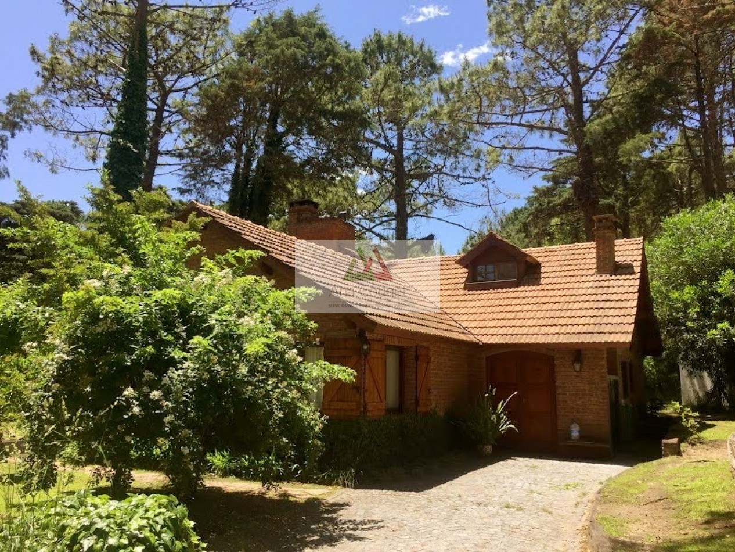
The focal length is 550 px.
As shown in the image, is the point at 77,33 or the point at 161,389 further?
the point at 77,33

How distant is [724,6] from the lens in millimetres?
16188

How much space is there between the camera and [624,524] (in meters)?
6.82

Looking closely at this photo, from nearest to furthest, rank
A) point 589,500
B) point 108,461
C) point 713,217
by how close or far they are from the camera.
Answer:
point 108,461, point 589,500, point 713,217

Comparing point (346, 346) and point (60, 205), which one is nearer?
point (346, 346)

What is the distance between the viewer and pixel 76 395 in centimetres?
638

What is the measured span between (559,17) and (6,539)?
75.9ft

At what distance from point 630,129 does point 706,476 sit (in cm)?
1741

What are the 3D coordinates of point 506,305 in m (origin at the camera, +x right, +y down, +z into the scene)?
(4.05, 0.87, 16.09)

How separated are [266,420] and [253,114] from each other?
22162 mm

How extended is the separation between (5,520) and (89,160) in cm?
2246

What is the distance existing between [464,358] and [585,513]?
307 inches

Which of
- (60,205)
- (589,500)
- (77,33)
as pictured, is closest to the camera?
(589,500)

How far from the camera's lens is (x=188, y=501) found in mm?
7840

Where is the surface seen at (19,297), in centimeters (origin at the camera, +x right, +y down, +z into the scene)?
(-495, 30, 786)

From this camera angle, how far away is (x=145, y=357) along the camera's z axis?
6.48m

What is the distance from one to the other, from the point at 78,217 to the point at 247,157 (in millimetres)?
12978

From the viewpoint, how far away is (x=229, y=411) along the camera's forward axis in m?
6.59

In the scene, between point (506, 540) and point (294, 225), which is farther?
point (294, 225)

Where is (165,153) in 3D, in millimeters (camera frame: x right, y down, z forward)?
(-8929, -5435, 24469)

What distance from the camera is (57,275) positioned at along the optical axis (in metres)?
7.26

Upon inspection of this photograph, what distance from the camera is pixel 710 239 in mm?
16875

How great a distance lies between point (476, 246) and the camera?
57.3ft
